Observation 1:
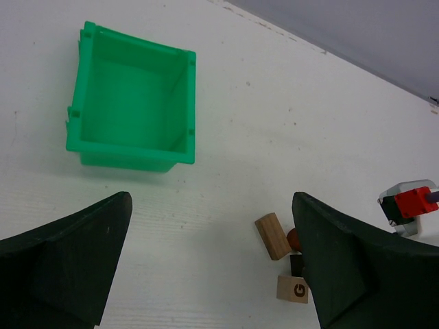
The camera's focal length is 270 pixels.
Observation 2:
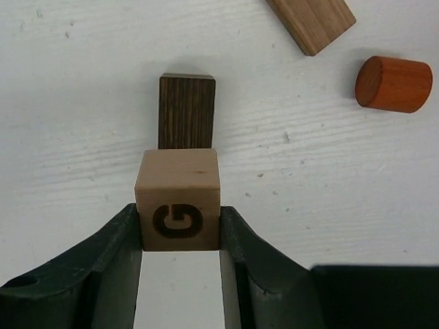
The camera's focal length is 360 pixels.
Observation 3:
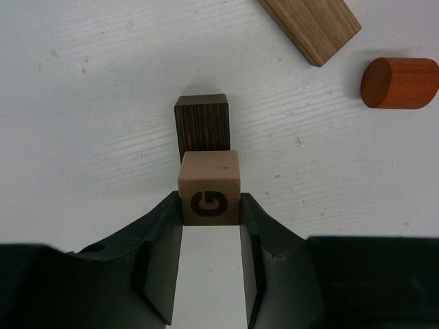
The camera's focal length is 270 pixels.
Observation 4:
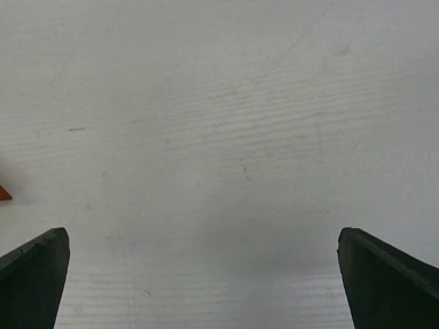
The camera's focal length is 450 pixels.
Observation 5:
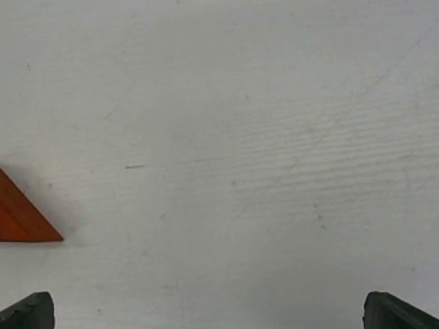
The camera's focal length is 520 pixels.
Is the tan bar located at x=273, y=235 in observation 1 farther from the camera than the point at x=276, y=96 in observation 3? yes
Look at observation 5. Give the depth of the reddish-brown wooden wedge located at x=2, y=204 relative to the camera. 0.245 m
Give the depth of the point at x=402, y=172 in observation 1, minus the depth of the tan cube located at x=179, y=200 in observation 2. 0.471 m
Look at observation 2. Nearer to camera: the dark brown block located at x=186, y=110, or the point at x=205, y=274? the dark brown block located at x=186, y=110
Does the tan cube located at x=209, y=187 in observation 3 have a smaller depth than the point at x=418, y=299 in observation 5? yes
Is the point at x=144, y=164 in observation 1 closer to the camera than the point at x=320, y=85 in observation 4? no
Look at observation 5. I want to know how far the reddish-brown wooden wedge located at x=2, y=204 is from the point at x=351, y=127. 0.168 m
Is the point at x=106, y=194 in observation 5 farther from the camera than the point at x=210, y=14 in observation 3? yes
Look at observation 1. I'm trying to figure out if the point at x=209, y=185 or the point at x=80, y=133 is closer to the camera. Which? the point at x=80, y=133
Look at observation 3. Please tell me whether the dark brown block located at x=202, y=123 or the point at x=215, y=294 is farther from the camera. the point at x=215, y=294
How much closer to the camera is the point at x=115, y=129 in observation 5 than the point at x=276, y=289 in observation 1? 0.103 m
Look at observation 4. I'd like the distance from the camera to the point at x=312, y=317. 0.232 m
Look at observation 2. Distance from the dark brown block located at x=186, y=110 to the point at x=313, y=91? 0.084 m
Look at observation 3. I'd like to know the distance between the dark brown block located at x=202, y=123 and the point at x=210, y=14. 0.064 m
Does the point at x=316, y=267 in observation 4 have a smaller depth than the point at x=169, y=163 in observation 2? no
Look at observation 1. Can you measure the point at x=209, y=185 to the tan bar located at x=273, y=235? 0.114 m
